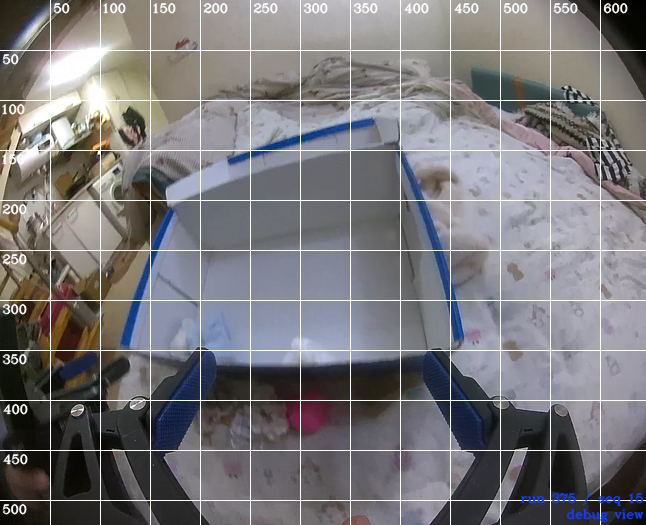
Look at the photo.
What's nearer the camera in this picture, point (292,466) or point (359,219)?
point (292,466)
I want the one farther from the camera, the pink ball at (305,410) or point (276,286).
point (276,286)
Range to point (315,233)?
about 369 mm
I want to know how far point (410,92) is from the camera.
about 787 mm
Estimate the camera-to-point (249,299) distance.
about 343 mm
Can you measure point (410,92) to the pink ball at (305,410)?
about 1162 mm
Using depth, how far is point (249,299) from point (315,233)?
about 137 mm
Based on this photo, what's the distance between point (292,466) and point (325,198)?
about 324 mm
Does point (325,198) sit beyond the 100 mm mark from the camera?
yes
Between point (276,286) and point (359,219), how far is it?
about 152 mm
